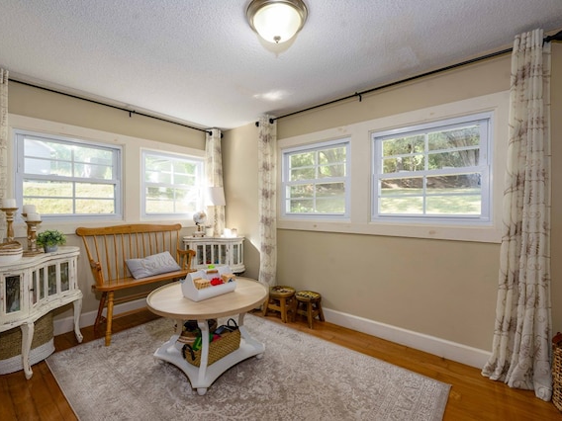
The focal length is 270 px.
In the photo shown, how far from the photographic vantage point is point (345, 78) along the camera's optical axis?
250cm

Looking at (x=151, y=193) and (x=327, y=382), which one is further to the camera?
(x=151, y=193)

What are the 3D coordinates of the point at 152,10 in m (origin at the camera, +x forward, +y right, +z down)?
(1.59, -0.78, -1.22)

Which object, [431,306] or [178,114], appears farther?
[178,114]

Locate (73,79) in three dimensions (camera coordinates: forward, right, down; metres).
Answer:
(2.41, -1.93, -1.22)

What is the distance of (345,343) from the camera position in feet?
8.26

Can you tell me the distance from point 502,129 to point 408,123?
682 mm

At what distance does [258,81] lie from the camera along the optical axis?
2510 mm

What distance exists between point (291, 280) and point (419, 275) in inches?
56.9

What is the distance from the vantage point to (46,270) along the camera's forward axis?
2.13 meters

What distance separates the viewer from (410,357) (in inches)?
90.4

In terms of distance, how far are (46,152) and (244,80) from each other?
2.16m

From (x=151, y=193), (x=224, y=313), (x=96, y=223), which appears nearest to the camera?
(x=224, y=313)

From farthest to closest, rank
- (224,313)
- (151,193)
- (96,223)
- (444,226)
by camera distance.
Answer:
1. (151,193)
2. (96,223)
3. (444,226)
4. (224,313)

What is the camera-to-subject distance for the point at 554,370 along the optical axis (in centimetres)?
178

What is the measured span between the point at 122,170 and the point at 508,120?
3.76m

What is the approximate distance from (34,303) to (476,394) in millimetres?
3289

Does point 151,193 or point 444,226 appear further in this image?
point 151,193

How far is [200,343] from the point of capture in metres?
1.94

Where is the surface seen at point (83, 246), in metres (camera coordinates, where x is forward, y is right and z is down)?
(2.79, -2.12, 0.39)

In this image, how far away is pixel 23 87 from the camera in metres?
2.42

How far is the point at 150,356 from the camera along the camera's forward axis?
87.8 inches

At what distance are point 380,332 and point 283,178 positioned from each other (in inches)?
80.4
